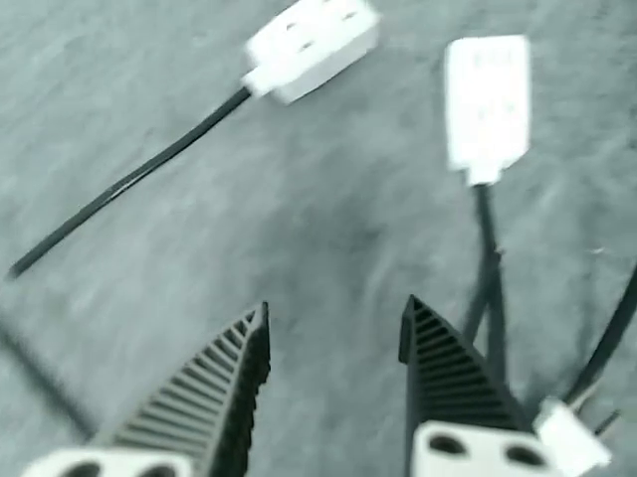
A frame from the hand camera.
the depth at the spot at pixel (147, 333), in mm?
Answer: 183mm, roughly.
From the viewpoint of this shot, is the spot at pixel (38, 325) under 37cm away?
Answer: yes
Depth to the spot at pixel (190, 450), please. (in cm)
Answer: Depth: 7.7cm.
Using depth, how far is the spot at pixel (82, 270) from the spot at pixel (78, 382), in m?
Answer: Best guess: 0.045m.
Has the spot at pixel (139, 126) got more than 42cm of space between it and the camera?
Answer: no
